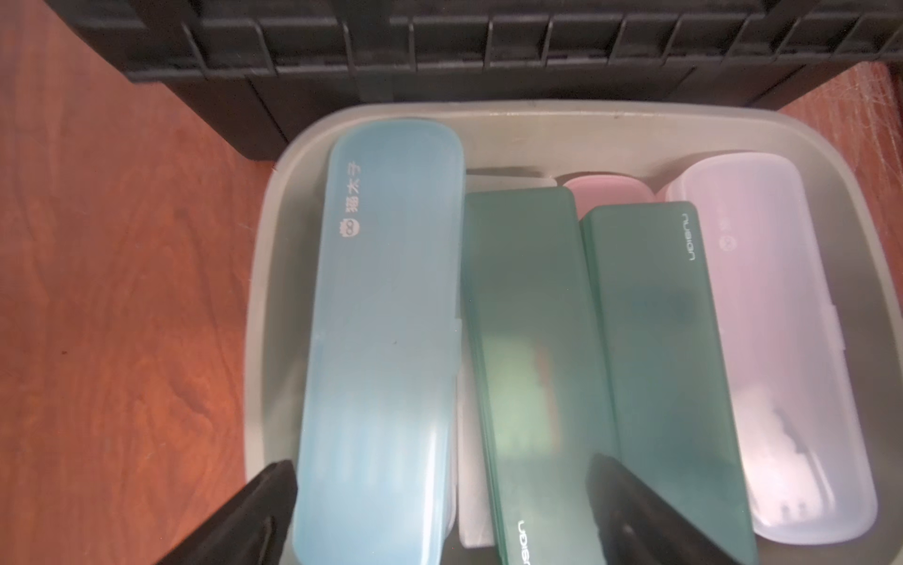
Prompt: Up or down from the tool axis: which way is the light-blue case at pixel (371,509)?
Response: down

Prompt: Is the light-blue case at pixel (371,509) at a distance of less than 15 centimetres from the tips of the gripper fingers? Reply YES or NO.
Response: YES

